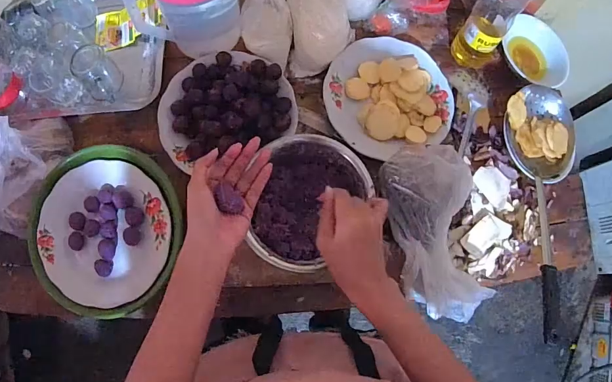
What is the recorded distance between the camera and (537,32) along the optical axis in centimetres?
65.3

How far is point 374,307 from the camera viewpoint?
0.392 m

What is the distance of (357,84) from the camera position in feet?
2.065

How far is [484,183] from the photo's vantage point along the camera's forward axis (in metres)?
0.594

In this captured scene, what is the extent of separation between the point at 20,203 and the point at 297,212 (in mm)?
433

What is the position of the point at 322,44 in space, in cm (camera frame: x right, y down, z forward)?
(2.8, -22.3, 58.8)

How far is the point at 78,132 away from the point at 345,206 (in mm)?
478

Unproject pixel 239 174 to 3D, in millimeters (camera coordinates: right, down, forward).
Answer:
(-76, -19, 458)

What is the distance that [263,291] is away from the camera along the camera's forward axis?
575 mm

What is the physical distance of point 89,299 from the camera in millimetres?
490

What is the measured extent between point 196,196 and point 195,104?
22.6 centimetres

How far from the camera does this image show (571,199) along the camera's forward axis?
658mm

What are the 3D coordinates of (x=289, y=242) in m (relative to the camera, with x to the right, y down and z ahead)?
(-0.021, 0.069, 0.540)

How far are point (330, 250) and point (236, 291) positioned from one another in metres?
0.230

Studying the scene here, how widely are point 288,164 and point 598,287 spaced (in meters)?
1.650

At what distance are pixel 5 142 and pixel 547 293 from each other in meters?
1.774

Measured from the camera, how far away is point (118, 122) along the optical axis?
60.6 centimetres

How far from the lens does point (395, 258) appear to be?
59.2cm
